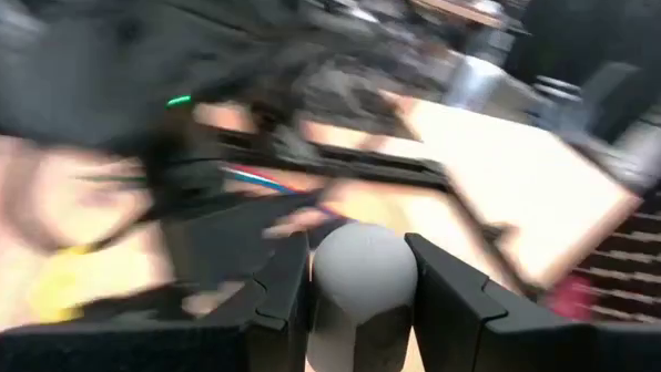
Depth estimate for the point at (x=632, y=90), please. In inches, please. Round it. 111 inches
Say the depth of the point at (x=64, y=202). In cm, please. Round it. 41 centimetres
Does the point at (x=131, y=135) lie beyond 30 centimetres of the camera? No
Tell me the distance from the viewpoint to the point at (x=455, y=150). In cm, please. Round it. 93 centimetres
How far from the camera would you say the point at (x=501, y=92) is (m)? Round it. 3.58 metres
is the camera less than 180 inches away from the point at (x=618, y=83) Yes
